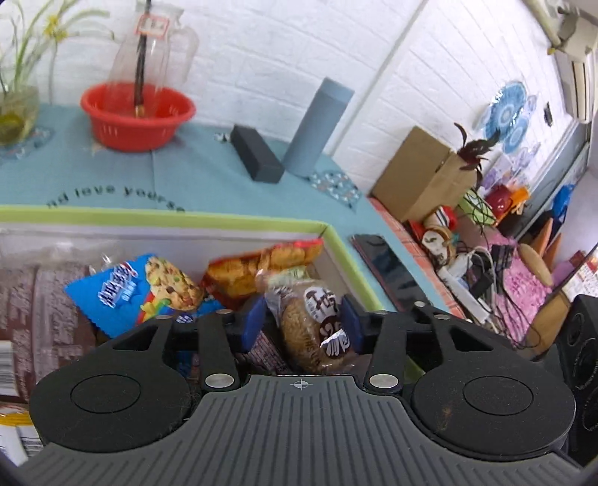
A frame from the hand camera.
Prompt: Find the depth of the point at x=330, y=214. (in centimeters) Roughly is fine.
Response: 46 cm

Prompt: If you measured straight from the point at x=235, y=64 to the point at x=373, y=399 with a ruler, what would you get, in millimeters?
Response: 539 mm

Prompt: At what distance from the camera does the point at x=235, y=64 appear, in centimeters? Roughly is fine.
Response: 44 cm

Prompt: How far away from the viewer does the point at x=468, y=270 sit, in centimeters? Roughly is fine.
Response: 66 cm

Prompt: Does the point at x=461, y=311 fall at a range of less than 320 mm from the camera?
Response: no

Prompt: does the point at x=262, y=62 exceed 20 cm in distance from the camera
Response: yes

